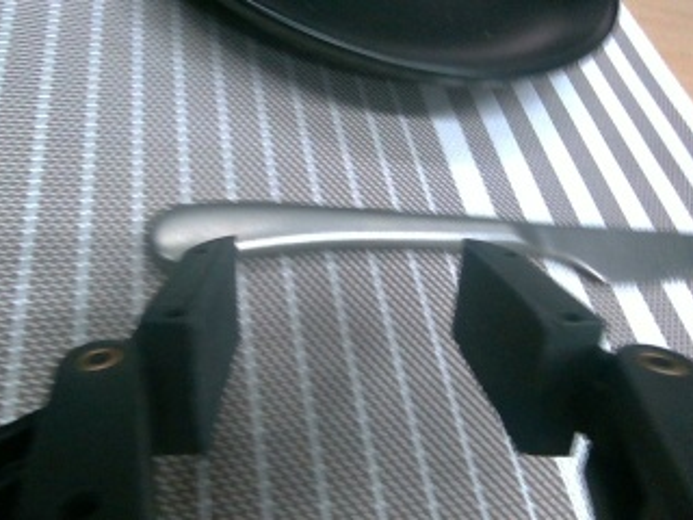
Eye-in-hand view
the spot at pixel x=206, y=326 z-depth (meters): 0.073
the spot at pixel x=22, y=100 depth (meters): 0.126
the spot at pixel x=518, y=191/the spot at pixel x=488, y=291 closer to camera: spot at pixel x=488, y=291
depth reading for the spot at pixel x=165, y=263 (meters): 0.117
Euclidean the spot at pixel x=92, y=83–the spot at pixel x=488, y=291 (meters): 0.128
